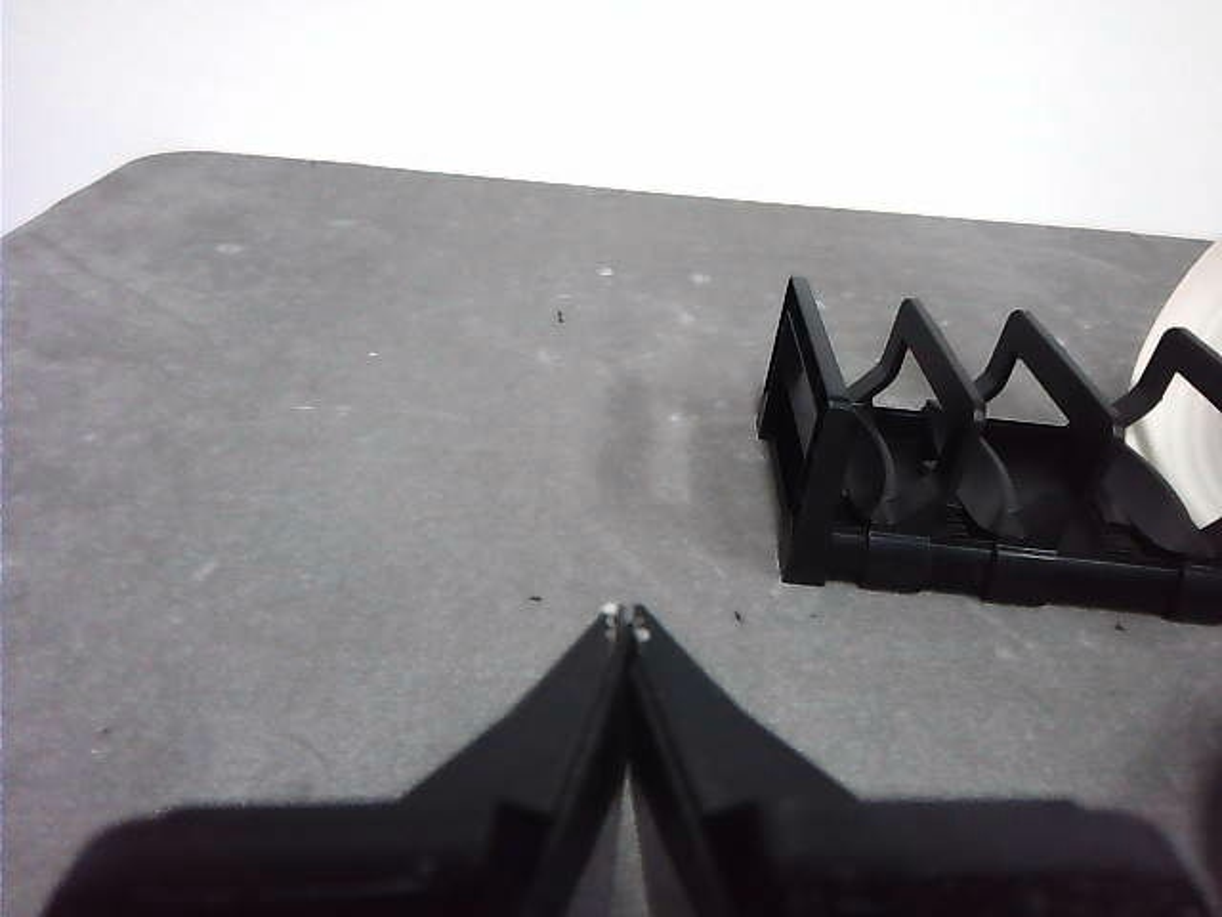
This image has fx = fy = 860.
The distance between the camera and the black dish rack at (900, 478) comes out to 36.2 cm.
